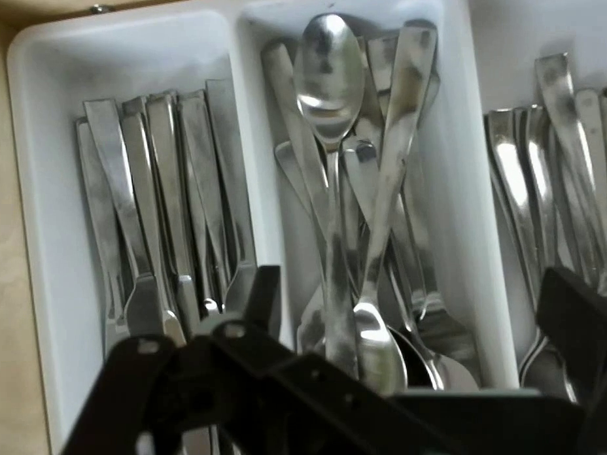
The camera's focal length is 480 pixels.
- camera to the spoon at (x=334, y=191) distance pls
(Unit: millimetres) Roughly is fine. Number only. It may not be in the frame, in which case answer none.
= 277
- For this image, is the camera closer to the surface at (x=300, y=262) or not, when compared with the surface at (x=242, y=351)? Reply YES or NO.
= NO.
